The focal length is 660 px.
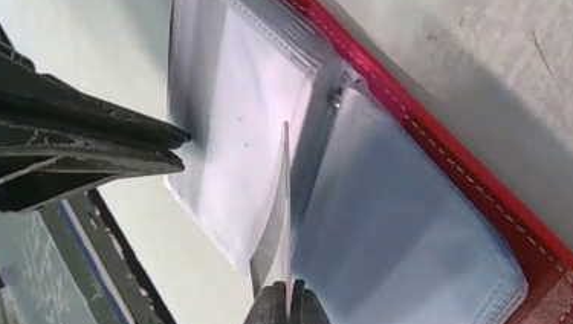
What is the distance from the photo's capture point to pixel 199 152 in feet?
0.714

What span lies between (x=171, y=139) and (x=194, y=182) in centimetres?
1.8

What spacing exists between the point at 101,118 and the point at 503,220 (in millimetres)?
130

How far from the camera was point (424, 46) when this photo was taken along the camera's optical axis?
0.481 ft

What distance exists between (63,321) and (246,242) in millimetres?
455

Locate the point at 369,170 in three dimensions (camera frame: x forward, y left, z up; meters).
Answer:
(0.156, -0.019, -0.002)

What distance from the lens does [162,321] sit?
35.9 centimetres

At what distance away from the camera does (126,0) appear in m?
0.277

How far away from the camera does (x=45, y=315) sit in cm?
67.5

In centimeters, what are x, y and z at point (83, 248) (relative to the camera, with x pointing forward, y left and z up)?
(45.3, 14.0, -6.0)

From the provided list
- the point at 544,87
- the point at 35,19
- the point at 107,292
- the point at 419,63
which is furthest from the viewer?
the point at 107,292

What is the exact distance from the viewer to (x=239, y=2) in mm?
175

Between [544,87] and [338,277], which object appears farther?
[338,277]

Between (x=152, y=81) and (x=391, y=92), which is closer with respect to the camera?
(x=391, y=92)

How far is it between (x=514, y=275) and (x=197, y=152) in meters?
0.122

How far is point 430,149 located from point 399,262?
2.7cm

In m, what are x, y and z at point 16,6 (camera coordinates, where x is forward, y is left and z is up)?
(0.424, 0.169, 0.096)

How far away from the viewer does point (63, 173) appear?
235 millimetres

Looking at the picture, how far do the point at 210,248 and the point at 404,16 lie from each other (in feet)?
0.513

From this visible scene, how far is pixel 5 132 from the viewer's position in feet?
0.650

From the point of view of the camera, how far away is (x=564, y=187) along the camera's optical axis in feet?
0.412

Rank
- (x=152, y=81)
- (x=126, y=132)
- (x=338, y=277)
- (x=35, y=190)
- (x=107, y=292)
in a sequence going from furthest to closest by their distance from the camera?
(x=107, y=292), (x=152, y=81), (x=35, y=190), (x=126, y=132), (x=338, y=277)

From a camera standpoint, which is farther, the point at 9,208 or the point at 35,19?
the point at 35,19
